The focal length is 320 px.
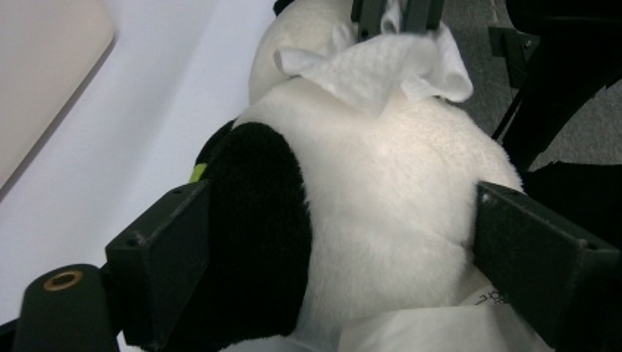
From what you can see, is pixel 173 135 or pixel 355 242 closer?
pixel 355 242

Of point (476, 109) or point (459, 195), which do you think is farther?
point (476, 109)

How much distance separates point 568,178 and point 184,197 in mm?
416

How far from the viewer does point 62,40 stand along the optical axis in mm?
255

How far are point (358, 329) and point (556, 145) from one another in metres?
1.313

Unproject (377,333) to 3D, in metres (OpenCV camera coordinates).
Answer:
(0.017, 0.040, 0.080)

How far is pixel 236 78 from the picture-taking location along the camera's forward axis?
29.7 centimetres

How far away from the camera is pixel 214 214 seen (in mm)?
97

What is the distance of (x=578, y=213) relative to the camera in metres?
0.308

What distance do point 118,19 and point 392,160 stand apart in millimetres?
365

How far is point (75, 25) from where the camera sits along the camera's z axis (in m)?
0.264

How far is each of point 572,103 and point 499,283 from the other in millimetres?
439

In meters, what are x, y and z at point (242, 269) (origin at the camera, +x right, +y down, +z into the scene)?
(-0.020, 0.027, 0.092)

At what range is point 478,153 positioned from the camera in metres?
0.098

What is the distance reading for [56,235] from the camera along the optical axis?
22.9 centimetres

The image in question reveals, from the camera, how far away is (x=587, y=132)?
1.110 meters

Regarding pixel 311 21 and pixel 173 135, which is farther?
pixel 173 135
